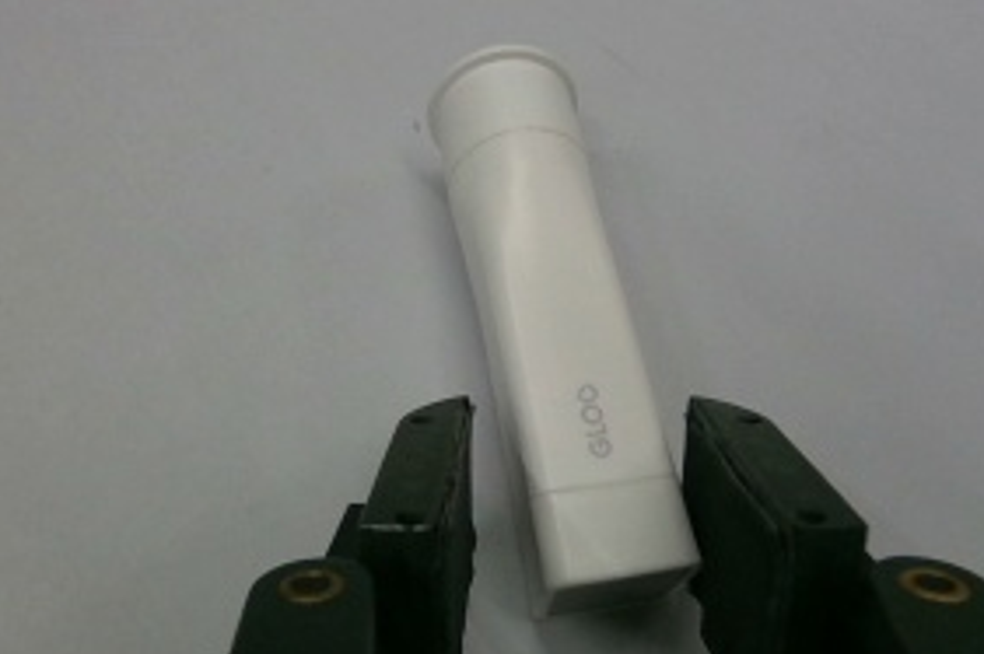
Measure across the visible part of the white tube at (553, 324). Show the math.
True size ~ 1.8 cm
Opposite edges: (484, 342), (626, 306)
Size in the image = sqrt((626 - 484)**2 + (342 - 306)**2) = 146 px
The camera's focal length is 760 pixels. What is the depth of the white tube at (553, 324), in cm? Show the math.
Distance from the camera = focal length * true size / size in the image = 760 * 1.8 / 146 = 9.4 cm
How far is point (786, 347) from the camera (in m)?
0.129
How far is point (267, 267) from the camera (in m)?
0.134
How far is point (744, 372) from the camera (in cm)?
12.6
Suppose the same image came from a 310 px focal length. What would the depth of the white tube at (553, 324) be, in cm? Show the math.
Distance from the camera = focal length * true size / size in the image = 310 * 1.8 / 146 = 3.8 cm
